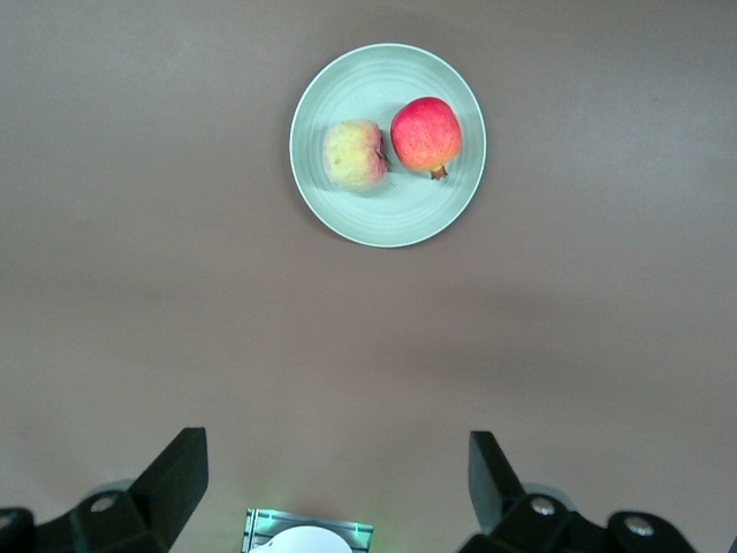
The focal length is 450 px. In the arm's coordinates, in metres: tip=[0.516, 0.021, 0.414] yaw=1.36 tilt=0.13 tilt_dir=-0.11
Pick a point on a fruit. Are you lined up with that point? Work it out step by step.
Fruit: pixel (426, 129)
Spot straight below the gripper: (354, 245)
Error right in the picture ≈ 0.078 m
Error up in the picture ≈ 0.134 m
Picture right, in the arm's axes = (cos(yaw), sin(yaw)) = (cos(1.36), sin(1.36)) = (0.209, 0.978)
Picture up, in the arm's axes = (-sin(yaw), cos(yaw)) = (-0.978, 0.209)
Move = error right · picture right + error up · picture up = 0.078 · (0.209, 0.978) + 0.134 · (-0.978, 0.209) = (-0.115, 0.104) m
Target = tip + move = (0.516, 0.021) + (-0.115, 0.104) = (0.401, 0.125) m
Distance to move = √((-0.115)² + 0.104²) = 0.155 m
Lined up (within 0.02 m)? 0.155 ≥ 0.02, so no
